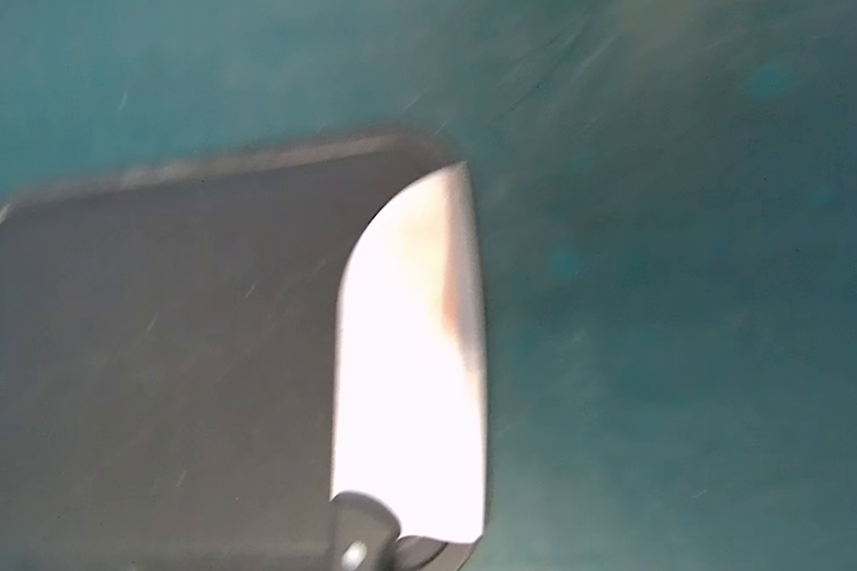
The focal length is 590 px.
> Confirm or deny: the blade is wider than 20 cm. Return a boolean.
False
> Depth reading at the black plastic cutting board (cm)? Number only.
29.2
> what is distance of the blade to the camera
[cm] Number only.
27.7
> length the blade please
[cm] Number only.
15.5
